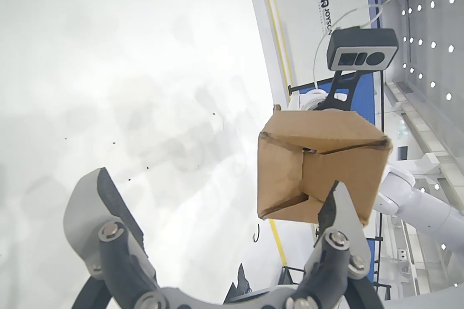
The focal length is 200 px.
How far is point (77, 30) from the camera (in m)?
0.19
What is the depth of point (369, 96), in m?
2.45
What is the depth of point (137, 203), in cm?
24.7
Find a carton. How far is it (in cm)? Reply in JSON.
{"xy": [319, 165], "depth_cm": 15.9}
